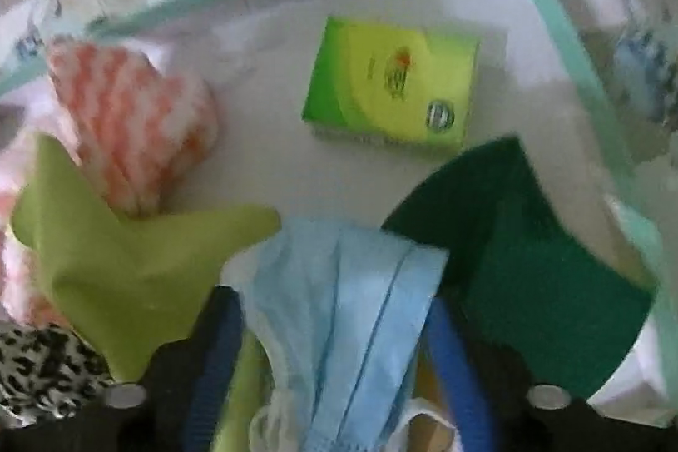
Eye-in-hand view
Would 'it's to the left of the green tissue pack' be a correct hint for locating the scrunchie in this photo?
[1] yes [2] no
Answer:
[1]
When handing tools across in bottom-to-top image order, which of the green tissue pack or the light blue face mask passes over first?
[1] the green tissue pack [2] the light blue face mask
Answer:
[2]
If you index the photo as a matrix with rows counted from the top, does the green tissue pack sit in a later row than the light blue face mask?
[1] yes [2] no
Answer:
[2]
